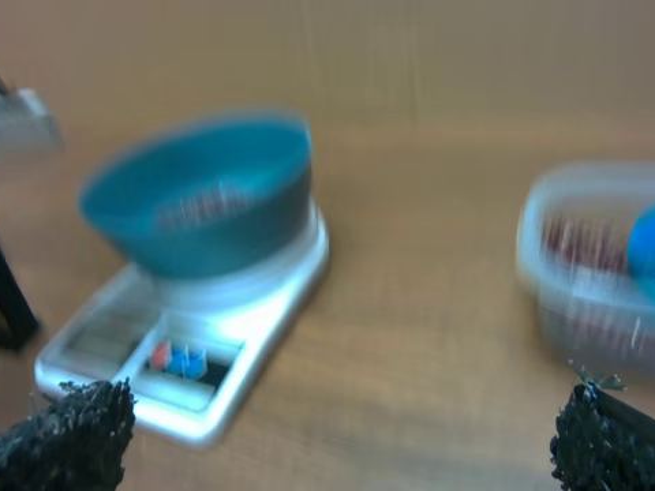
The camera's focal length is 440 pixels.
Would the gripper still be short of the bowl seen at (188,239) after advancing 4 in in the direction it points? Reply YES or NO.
YES.
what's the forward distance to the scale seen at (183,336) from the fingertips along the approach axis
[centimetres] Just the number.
17.2
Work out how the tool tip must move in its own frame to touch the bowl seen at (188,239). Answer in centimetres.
left 9.6, down 3.4, forward 16.4
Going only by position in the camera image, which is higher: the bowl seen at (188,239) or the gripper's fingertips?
The bowl seen at (188,239).
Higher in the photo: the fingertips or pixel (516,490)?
The fingertips.
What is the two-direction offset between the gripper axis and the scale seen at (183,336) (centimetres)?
left 11.4, down 10.9
